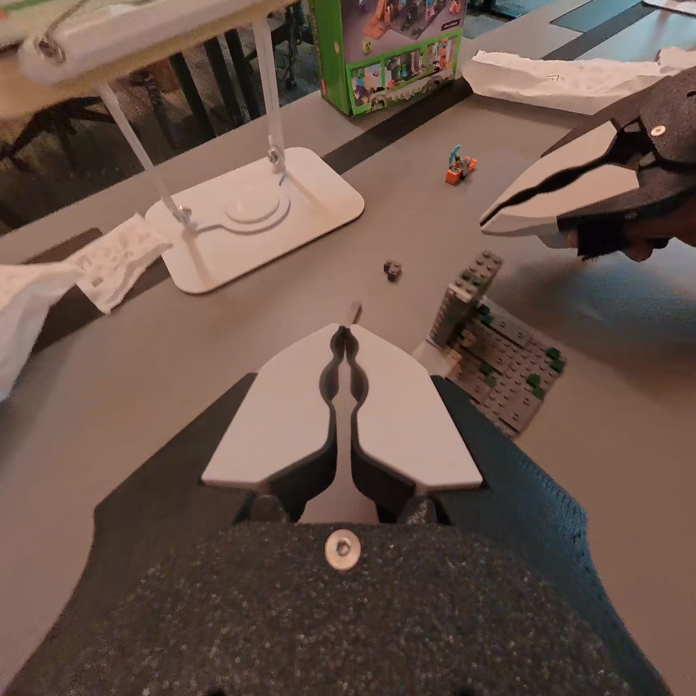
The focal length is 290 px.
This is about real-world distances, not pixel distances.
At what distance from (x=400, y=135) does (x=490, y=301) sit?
0.943 ft

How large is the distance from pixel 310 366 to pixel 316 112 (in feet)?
1.638

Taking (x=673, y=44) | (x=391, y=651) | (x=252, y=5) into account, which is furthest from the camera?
(x=673, y=44)

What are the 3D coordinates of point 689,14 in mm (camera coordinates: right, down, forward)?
(721, -704, 616)

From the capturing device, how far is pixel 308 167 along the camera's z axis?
0.373 m

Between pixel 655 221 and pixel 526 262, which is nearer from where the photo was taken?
pixel 655 221

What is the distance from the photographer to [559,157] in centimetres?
20.9

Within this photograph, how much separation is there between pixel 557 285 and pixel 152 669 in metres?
0.342

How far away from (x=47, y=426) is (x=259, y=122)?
461mm

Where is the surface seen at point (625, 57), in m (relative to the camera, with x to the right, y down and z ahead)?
(0.519, -0.544, 0.547)

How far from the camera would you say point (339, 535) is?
2.02 inches

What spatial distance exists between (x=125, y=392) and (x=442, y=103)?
1.804 feet

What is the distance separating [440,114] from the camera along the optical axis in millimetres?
420

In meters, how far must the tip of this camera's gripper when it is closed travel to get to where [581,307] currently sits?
0.246

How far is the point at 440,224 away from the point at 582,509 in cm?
27.8

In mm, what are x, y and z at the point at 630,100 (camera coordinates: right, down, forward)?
(184, -161, 190)

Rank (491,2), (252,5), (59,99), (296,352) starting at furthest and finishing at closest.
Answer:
(491,2) → (252,5) → (59,99) → (296,352)

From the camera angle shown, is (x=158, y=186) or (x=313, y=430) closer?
(x=313, y=430)

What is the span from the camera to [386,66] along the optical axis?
0.396 metres

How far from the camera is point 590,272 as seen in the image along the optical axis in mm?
281

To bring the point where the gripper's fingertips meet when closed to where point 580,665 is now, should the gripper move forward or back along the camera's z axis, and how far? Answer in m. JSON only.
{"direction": "back", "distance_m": 0.105}

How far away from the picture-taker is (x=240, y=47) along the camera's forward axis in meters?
1.101

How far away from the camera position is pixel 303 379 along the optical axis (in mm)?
92

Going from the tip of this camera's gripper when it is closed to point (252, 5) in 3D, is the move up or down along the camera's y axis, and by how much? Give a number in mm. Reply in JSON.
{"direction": "up", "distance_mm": 231}

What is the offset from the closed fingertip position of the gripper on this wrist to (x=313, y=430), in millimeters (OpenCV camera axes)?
(-8, 30, -68)

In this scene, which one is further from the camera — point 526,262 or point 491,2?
point 491,2

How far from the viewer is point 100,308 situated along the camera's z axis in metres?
0.283
